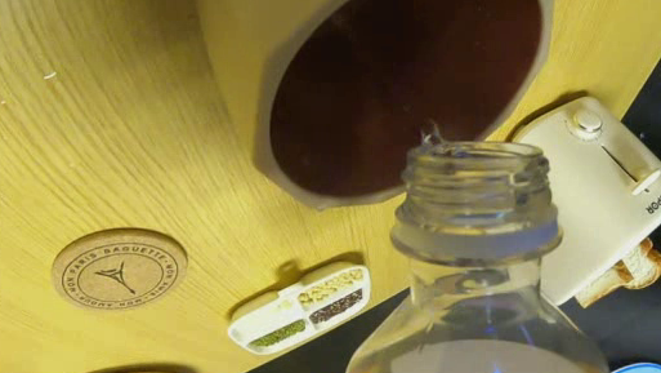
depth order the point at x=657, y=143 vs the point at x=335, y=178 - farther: the point at x=657, y=143
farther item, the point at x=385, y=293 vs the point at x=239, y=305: the point at x=385, y=293
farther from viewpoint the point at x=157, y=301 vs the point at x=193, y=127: the point at x=157, y=301
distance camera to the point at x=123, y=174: 0.202 meters
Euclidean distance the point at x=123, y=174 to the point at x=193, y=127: 0.048 meters
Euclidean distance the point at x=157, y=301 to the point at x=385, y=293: 0.372 meters
